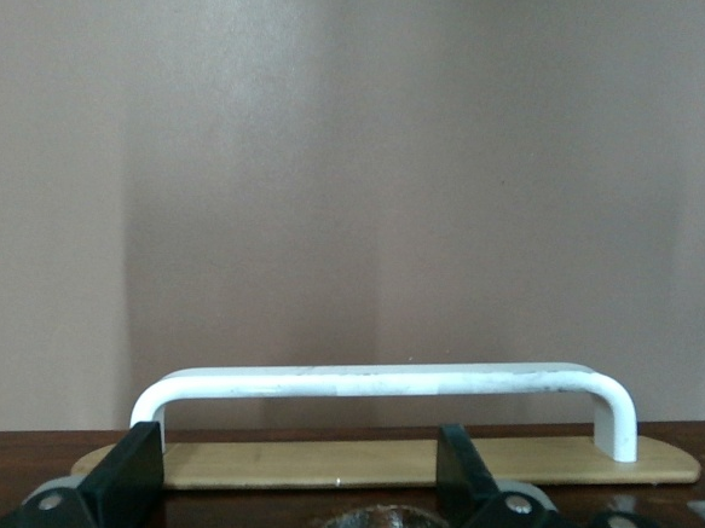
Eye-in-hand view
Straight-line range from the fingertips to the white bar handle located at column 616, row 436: 0.11 metres.
